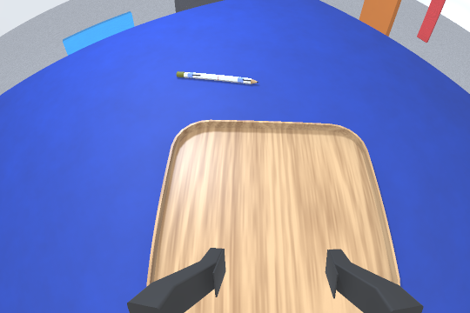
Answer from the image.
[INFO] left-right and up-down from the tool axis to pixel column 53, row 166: left 30 cm, up 4 cm
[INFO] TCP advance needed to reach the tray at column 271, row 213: 11 cm
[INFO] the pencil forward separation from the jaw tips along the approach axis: 25 cm
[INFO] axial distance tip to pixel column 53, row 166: 11 cm
